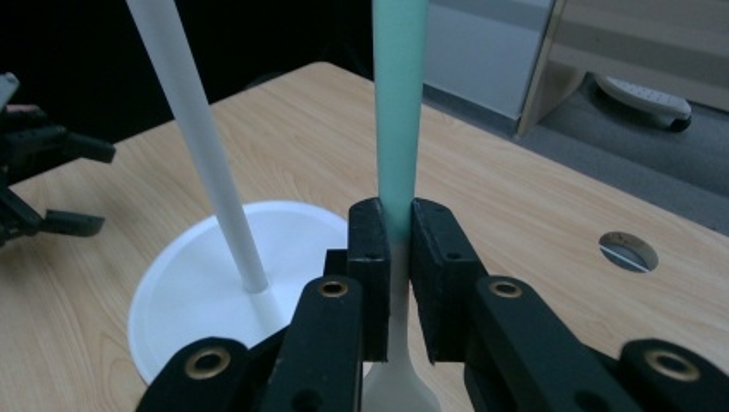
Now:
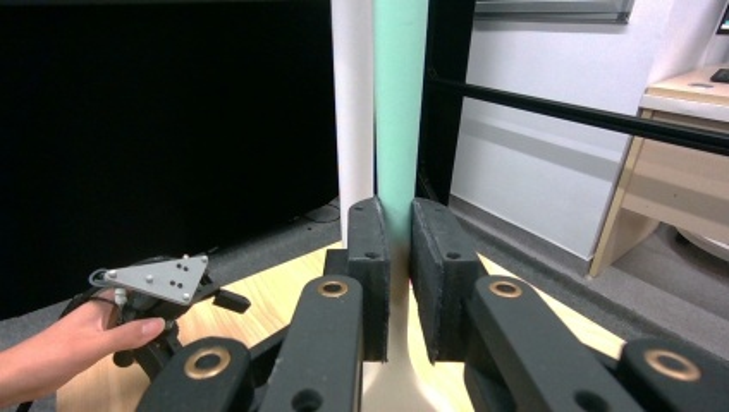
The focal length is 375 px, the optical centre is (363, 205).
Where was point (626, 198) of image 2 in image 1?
[553, 48]
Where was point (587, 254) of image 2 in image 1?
[515, 114]
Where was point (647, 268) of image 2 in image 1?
[569, 123]
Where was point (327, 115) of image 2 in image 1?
out of view
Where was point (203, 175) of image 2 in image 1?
[83, 56]
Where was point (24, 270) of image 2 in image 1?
out of view
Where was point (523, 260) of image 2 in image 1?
hidden
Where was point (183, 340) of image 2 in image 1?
[48, 208]
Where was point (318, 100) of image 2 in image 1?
out of view
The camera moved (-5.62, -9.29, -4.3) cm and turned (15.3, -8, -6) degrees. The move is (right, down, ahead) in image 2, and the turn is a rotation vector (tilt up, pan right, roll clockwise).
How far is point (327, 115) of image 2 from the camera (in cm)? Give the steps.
Match in image 1: out of view, so can't triangulate
Estimated depth ≈ 152.9 cm
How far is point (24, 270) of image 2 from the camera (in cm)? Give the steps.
Match in image 1: out of view, so can't triangulate
Estimated depth ≈ 111.6 cm
